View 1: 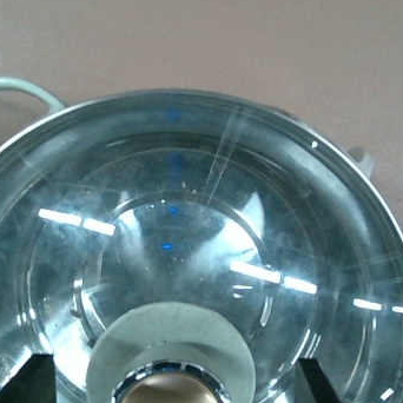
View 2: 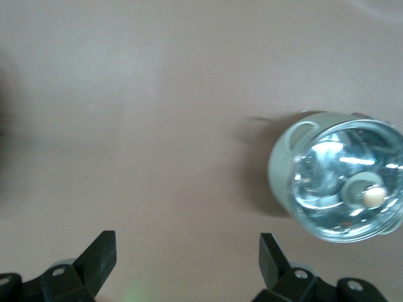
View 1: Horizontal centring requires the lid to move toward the right.
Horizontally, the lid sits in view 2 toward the right.
